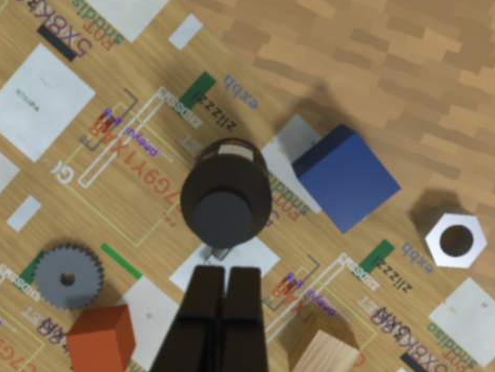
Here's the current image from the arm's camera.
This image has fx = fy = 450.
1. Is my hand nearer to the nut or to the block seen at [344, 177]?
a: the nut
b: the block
b
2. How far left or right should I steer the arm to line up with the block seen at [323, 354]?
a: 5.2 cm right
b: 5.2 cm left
a
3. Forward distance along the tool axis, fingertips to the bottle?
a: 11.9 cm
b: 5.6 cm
a
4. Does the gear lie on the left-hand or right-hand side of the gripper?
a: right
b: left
b
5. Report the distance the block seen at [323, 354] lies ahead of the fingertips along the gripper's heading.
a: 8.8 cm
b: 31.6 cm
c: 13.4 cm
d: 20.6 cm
d
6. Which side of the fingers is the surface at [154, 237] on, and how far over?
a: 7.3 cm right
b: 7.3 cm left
b
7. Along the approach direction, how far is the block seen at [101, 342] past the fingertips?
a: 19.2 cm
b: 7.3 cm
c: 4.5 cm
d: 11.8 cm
a
